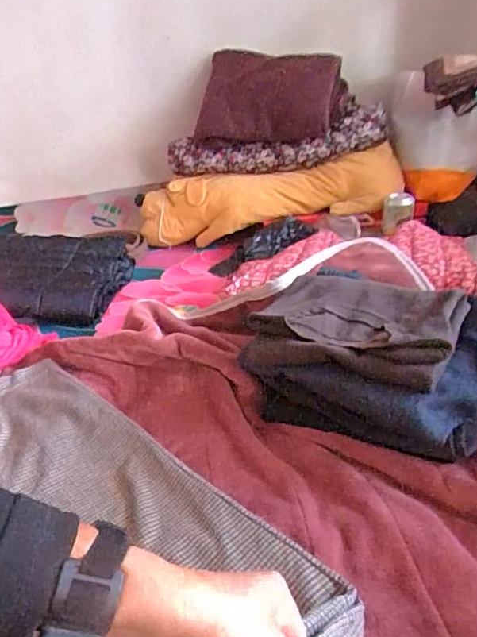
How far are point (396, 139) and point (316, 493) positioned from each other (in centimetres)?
106.7

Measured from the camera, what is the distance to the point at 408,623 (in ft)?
1.435

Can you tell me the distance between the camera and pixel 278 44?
4.484 ft

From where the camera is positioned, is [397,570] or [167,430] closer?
[397,570]

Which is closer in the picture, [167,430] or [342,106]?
[167,430]

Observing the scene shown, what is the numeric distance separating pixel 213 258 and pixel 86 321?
1.212 ft

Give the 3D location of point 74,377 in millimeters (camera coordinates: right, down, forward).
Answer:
(-251, 91, 767)

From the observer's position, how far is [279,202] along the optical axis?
1269mm

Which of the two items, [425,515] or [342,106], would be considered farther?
[342,106]

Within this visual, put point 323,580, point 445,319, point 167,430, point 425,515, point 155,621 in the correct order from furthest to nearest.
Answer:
point 167,430 > point 445,319 > point 425,515 > point 323,580 > point 155,621

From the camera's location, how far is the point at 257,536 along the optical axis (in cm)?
50.2

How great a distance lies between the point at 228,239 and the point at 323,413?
29.38 inches

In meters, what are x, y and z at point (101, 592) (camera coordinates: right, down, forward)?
(-0.074, 0.149, 0.264)

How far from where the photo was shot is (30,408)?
734 mm

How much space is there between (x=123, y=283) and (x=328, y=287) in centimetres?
58.0

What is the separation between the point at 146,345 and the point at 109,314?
0.981ft

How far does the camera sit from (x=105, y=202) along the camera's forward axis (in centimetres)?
153.7

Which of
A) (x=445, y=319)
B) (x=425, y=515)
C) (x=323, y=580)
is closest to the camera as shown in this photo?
(x=323, y=580)

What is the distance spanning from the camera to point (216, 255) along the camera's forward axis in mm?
1266

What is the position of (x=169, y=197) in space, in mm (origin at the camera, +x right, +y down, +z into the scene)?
(-180, -311, 1343)

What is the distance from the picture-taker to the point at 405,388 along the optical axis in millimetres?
569

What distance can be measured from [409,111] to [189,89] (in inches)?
23.40

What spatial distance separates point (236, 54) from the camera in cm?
132.8
